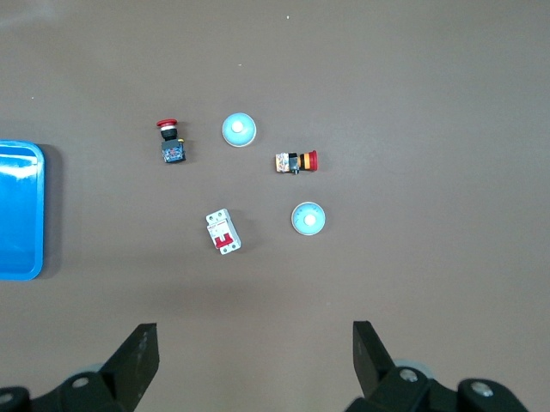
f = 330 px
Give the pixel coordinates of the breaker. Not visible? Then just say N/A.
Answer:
(224, 233)
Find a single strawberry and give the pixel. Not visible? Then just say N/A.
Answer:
N/A
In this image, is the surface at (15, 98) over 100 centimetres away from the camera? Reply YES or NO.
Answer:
NO
